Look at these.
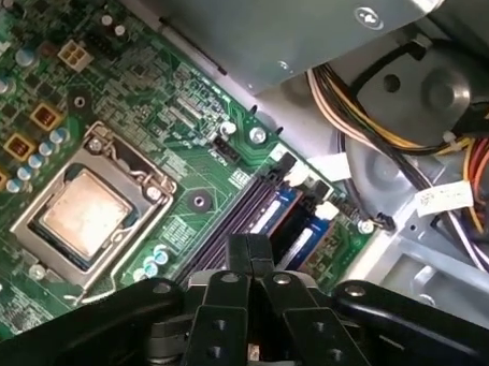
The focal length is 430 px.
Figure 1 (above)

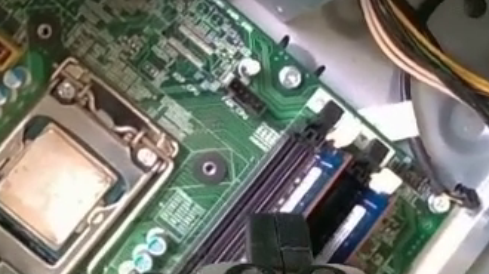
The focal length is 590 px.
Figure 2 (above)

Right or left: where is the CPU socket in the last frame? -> left
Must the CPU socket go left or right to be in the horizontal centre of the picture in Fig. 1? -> right
